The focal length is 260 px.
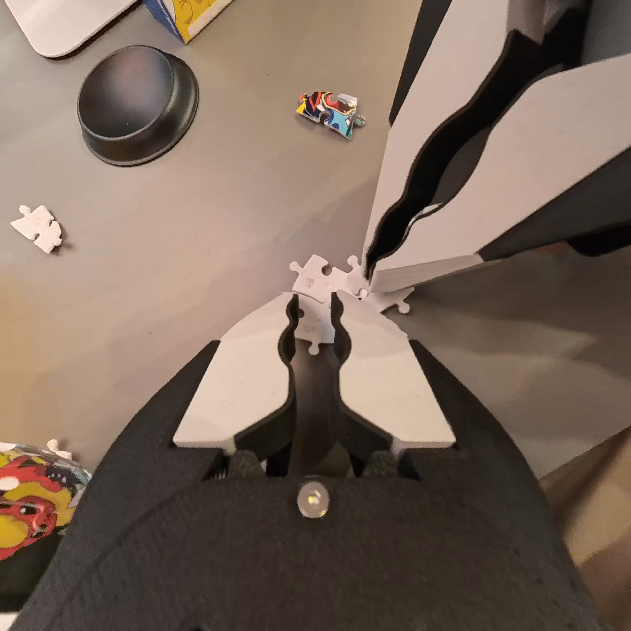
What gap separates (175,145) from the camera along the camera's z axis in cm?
18.0

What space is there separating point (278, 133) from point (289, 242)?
7.5 cm

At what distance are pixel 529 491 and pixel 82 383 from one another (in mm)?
216

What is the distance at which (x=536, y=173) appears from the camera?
6.1 centimetres

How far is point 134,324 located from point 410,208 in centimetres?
16.8

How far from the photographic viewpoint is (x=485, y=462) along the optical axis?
58mm

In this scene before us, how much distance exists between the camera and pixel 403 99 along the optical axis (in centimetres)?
9.0

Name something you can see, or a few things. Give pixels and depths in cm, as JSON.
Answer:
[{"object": "box", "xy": [191, 17], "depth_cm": 18.2}, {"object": "grey counter", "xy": [204, 239], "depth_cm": 16.6}, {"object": "black dome-shaped stand", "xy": [136, 105], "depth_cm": 17.4}, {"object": "white board", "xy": [61, 24], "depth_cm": 21.0}]

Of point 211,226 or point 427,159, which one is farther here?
point 211,226

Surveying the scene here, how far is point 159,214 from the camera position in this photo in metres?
0.174

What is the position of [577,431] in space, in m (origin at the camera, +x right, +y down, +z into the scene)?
(0.120, 0.053, 0.122)

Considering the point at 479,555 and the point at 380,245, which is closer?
the point at 479,555

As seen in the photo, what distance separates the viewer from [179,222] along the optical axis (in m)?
0.171

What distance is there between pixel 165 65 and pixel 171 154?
0.057 metres

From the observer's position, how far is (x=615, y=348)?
0.408ft

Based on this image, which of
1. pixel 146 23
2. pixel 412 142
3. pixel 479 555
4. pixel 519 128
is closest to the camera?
pixel 479 555

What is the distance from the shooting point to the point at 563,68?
7.4cm

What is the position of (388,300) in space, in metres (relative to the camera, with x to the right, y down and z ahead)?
(0.039, -0.008, 0.142)
